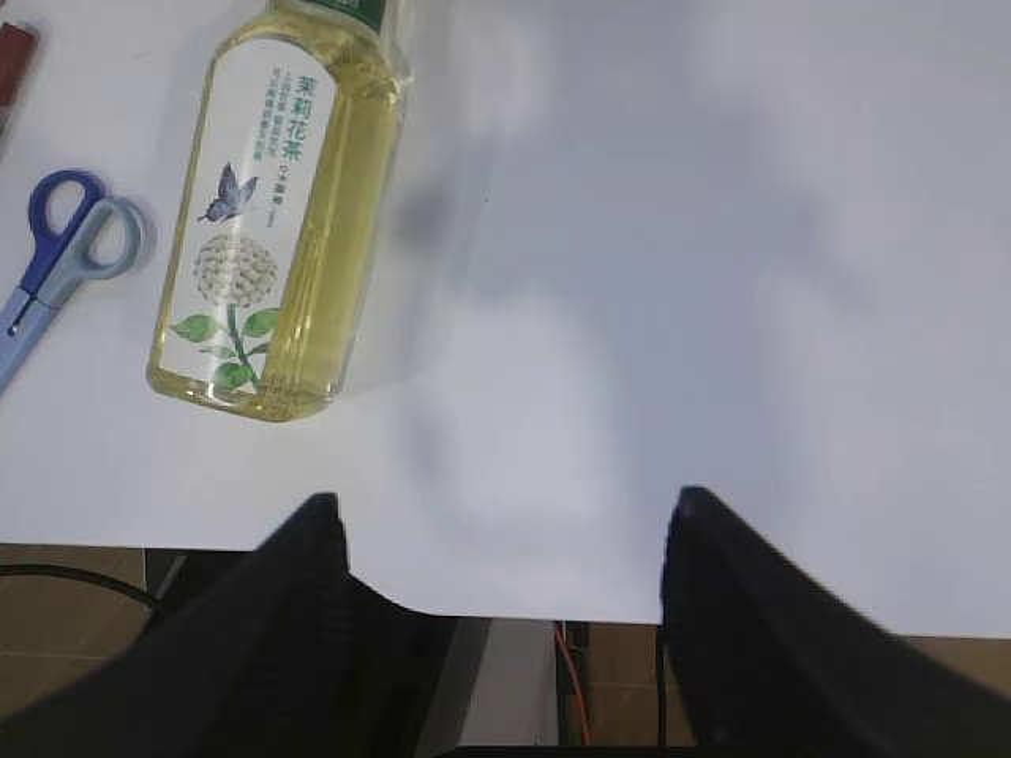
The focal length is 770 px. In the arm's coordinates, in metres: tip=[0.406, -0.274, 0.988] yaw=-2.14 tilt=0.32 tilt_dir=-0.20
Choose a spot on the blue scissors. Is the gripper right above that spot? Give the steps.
Blue scissors: at (62, 259)
Spot straight below the gripper: (549, 350)
Offset right in the picture ≈ -0.205 m
Offset up in the picture ≈ 0.038 m
Picture right, in the arm's axes = (cos(yaw), sin(yaw)) = (cos(-2.14), sin(-2.14)) = (-0.539, -0.842)
Picture up, in the arm's axes = (-sin(yaw), cos(yaw)) = (0.842, -0.539)
Move = offset right × picture right + offset up × picture up = -0.205 × (-0.539, -0.842) + 0.038 × (0.842, -0.539) = (0.142, 0.152) m
Goal = tip + move = (0.406, -0.274) + (0.142, 0.152) = (0.548, -0.122) m
Distance to move = √(0.142² + 0.152²) = 0.208 m
Lined up (within 0.02 m)? 0.208 ≥ 0.02, so no
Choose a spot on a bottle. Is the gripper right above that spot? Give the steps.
Bottle: at (285, 204)
Spot straight below the gripper: (549, 350)
Offset right in the picture ≈ -0.088 m
Offset up in the picture ≈ 0.056 m
Picture right, in the arm's axes = (cos(yaw), sin(yaw)) = (cos(-2.14), sin(-2.14)) = (-0.539, -0.842)
Picture up, in the arm's axes = (-sin(yaw), cos(yaw)) = (0.842, -0.539)
Move = offset right × picture right + offset up × picture up = -0.088 × (-0.539, -0.842) + 0.056 × (0.842, -0.539) = (0.095, 0.044) m
Goal = tip + move = (0.406, -0.274) + (0.095, 0.044) = (0.501, -0.230) m
Distance to move = √(0.095² + 0.044²) = 0.105 m
Lined up (within 0.02 m)? 0.105 ≥ 0.02, so no
